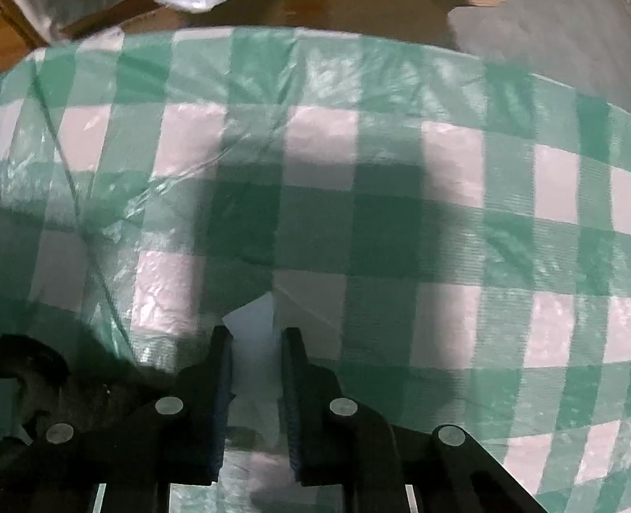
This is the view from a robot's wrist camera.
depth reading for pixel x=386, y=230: 145 millimeters
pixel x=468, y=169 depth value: 145 millimeters
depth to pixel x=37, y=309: 127 millimeters
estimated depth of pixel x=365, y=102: 143 millimeters
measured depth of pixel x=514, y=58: 593 millimeters
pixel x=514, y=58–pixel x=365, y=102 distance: 708 millimeters
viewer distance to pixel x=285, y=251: 143 millimeters
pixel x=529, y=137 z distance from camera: 142 millimeters
